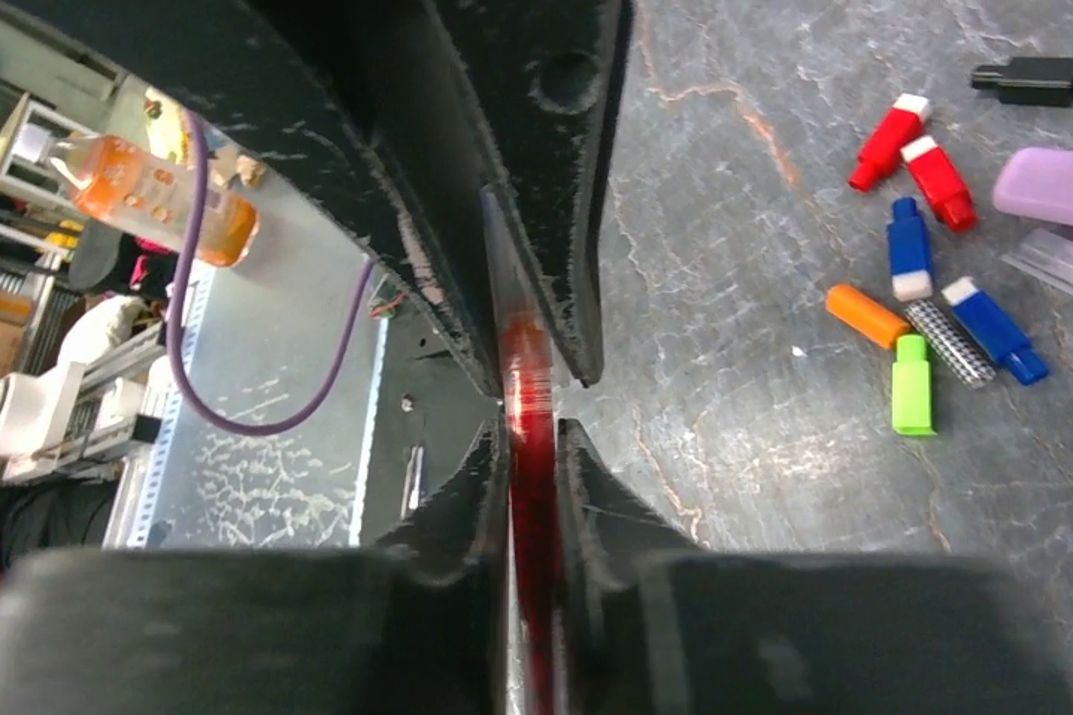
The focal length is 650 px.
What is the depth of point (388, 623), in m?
0.032
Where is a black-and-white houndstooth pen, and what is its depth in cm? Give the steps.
Location: (954, 348)
Edge pixels: (913, 302), (986, 383)
Span in the image = sqrt((986 - 913)^2 + (383 - 302)^2) = 109 px
Actual span: about 3.7 cm
Distance from the camera = focal length * actual span / span in the image = 650 * 3.7 / 109 = 22.1 cm
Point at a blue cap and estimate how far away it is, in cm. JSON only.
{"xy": [1024, 363], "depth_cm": 20.7}
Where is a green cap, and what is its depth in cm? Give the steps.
Location: (909, 370)
Edge pixels: (907, 335), (914, 434)
Span in the image = sqrt((914 - 907)^2 + (434 - 335)^2) = 99 px
Actual span: about 3.6 cm
Distance from the camera = focal length * actual span / span in the image = 650 * 3.6 / 99 = 23.6 cm
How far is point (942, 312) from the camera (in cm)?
23.4
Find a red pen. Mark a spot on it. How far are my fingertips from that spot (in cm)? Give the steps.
Where the fingertips would meet: pixel (537, 431), depth: about 15.0 cm
Red pen: pixel (897, 132), depth: about 25.6 cm
Ahead = object depth - fingertip depth = 25.6 - 15.0 = 10.6 cm
Right of the fingertips: about 14.3 cm
Down from the fingertips: about -10.7 cm
Distance = sqrt(ahead^2 + right^2 + down^2) = sqrt(10.6^2 + 14.3^2 + (-10.7)^2) = 20.8 cm
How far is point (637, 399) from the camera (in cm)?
31.0
